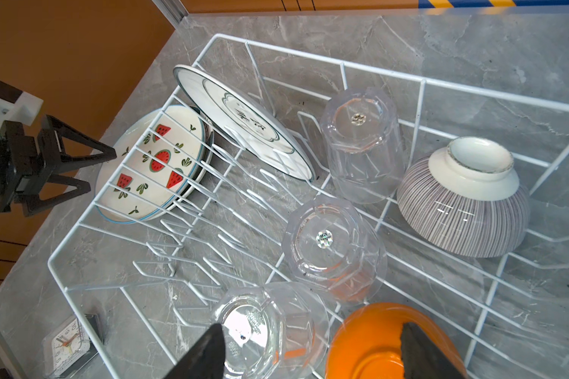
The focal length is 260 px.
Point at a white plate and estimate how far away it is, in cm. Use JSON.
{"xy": [120, 201], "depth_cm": 40.8}
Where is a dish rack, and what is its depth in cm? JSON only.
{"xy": [208, 248], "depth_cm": 36.2}
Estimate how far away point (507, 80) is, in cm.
31.4
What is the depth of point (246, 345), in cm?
18.2
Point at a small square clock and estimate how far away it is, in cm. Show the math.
Pixel: (69, 349)
Opposite edges: (49, 333), (79, 369)
Apparent size = sqrt((79 - 49)^2 + (369 - 333)^2) = 47 px
True size ≈ 6.7 cm
Depth = focal length * true size / apparent size = 260 * 6.7 / 47 = 37.1 cm
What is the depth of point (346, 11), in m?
0.47
